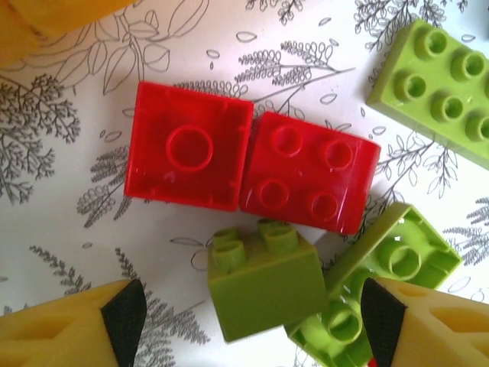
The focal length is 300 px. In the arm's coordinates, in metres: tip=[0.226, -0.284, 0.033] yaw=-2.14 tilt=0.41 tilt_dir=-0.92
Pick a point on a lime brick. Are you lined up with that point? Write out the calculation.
Lime brick: pixel (263, 287)
Where the gripper would land: (252, 292)
Gap right in the image ≈ 0.002 m
Gap up in the image ≈ 0.006 m
Image right, in the arm's axes = (cos(yaw), sin(yaw)) = (cos(-2.14), sin(-2.14)) = (-0.539, -0.842)
Image up, in the arm's axes = (-sin(yaw), cos(yaw)) = (0.842, -0.539)
Move = gap right * image right + gap up * image up = 0.002 * (-0.539, -0.842) + 0.006 * (0.842, -0.539) = (0.004, -0.005) m
Target = tip + move = (0.226, -0.284) + (0.004, -0.005) = (0.230, -0.289) m
Length of the move = sqrt(0.004^2 + (-0.005)^2) = 0.006 m
Lined up (within 0.02 m)? 0.006 < 0.02, so yes
